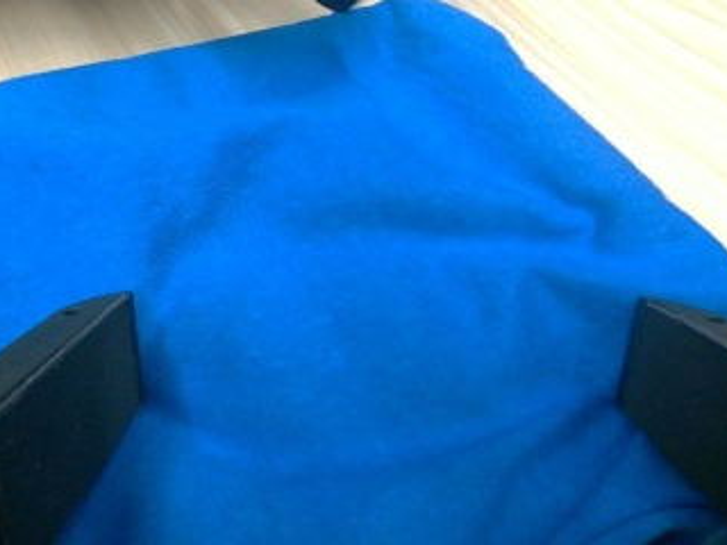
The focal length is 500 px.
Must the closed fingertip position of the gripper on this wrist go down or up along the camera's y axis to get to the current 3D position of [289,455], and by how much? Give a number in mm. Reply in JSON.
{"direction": "down", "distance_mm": 22}

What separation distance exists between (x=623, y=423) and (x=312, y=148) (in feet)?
0.254

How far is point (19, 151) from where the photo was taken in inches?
3.73

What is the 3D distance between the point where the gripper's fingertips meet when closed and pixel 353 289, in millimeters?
23

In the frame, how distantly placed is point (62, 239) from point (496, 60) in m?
0.101

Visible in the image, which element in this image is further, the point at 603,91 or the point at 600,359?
the point at 603,91

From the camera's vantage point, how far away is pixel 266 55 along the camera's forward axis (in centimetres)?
12.4

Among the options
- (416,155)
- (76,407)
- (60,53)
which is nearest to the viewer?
(76,407)

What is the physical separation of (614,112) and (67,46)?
16.6cm

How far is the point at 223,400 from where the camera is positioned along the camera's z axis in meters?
0.079

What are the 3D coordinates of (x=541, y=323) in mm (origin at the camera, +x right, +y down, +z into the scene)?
(31, 9, 90)

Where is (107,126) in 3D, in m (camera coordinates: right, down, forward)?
(-0.055, -0.032, 0.103)

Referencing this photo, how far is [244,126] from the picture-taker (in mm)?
107

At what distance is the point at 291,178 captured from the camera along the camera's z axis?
0.101m

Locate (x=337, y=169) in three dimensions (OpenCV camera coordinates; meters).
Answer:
(-0.006, -0.022, 0.103)

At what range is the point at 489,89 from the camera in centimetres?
11.4

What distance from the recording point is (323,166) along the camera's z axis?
0.337 ft

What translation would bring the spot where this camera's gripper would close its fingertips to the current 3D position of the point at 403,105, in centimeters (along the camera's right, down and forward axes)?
(0.8, -4.6, 0.6)

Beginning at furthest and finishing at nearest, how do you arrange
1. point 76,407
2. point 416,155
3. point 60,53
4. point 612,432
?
point 60,53 > point 416,155 > point 612,432 > point 76,407

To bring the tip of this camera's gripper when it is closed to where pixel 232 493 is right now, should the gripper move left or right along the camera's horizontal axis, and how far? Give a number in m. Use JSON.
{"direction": "left", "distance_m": 0.020}

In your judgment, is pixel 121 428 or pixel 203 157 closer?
pixel 121 428

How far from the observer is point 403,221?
9.8 centimetres

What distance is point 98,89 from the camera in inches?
4.24

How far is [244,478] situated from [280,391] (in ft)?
0.046

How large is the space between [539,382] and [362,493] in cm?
3.5

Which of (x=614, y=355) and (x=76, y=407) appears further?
(x=614, y=355)

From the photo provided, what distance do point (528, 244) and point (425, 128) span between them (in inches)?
1.41
